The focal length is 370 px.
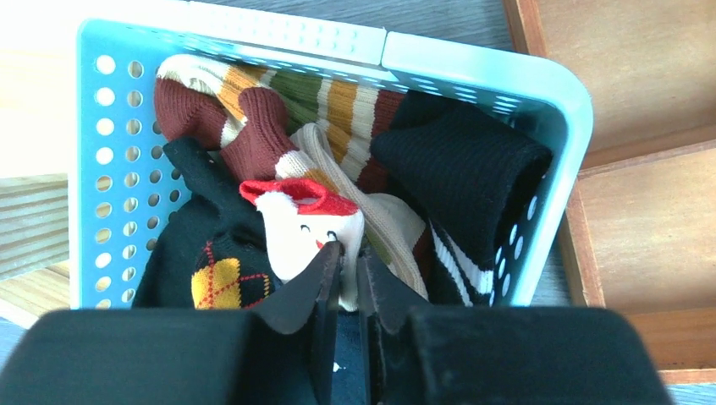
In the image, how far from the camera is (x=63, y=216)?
0.189 m

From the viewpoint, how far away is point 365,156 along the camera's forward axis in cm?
19.1

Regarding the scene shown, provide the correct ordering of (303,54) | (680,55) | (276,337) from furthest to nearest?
(680,55)
(303,54)
(276,337)

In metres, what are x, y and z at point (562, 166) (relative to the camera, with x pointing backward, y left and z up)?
(-0.107, -0.060, 0.011)

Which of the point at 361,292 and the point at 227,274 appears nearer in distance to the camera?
the point at 361,292

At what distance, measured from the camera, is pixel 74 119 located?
16.8 centimetres

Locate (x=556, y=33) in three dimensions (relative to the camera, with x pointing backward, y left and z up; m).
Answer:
(-0.169, -0.091, 0.078)

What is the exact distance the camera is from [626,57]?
0.163 metres

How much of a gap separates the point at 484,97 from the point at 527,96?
0.025m

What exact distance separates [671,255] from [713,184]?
1.41 inches

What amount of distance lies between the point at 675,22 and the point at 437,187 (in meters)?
0.128

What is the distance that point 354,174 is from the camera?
192 mm

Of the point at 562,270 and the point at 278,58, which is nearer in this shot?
the point at 278,58

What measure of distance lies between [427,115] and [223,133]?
110mm

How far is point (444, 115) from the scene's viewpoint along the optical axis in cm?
15.2

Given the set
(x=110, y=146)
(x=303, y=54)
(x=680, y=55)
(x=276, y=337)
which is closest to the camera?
(x=276, y=337)

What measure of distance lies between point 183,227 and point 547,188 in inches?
7.80

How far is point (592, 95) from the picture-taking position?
0.555ft

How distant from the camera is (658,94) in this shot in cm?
16.2

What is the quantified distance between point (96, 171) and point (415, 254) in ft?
0.537

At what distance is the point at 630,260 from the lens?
0.178m

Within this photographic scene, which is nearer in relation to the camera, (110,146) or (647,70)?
(647,70)

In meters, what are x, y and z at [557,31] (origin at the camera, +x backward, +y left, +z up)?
(-0.168, -0.091, 0.078)
